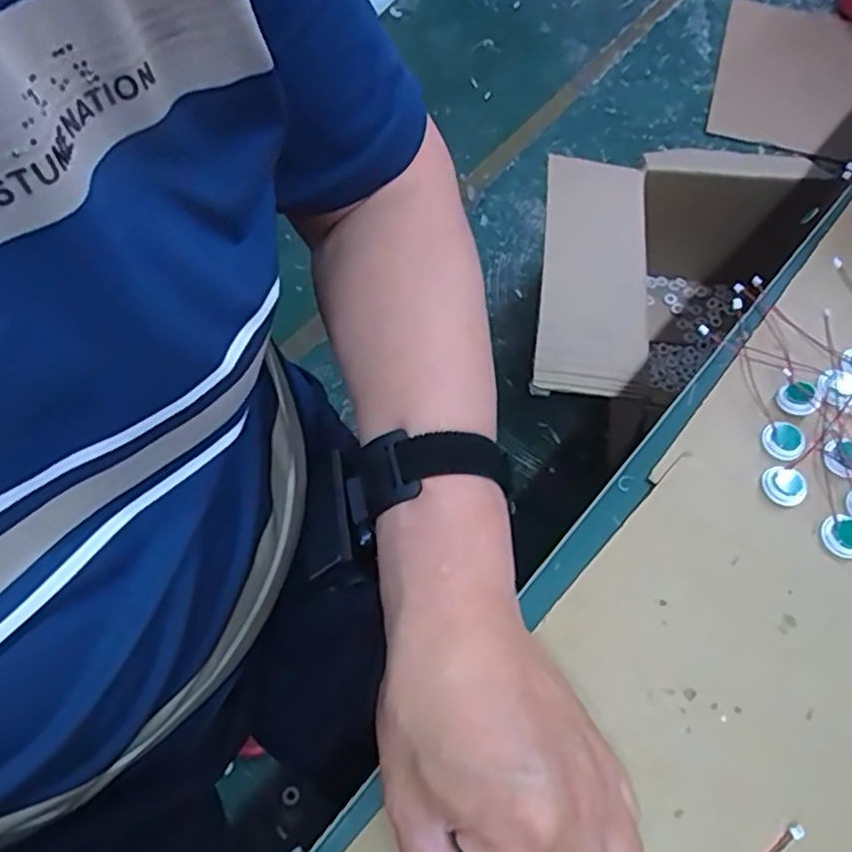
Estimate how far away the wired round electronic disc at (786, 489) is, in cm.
36.0
